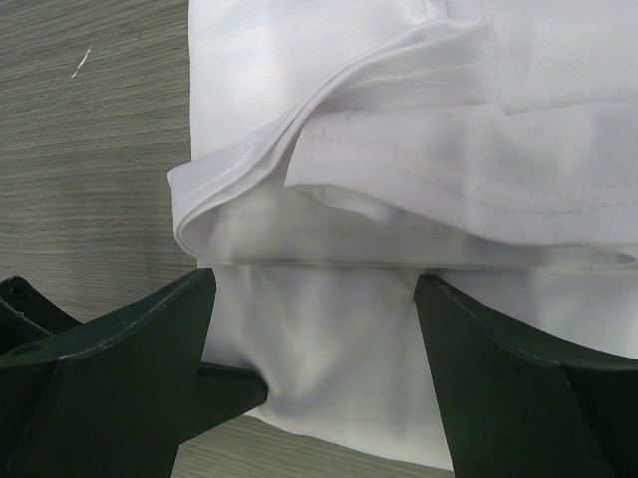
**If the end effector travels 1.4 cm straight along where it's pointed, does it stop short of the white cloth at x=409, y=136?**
yes

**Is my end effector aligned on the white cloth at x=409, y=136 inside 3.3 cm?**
no

